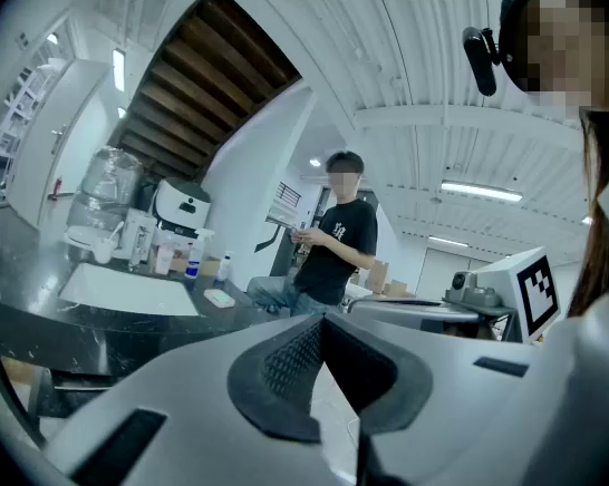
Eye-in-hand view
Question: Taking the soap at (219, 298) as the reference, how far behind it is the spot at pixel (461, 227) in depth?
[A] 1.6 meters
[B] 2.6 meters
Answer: B

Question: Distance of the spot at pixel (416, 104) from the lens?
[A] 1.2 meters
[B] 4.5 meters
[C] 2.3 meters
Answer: A

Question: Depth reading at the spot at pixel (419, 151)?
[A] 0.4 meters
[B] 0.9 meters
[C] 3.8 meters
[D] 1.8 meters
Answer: D

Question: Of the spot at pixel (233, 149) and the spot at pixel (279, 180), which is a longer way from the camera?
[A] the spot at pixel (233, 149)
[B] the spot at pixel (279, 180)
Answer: A

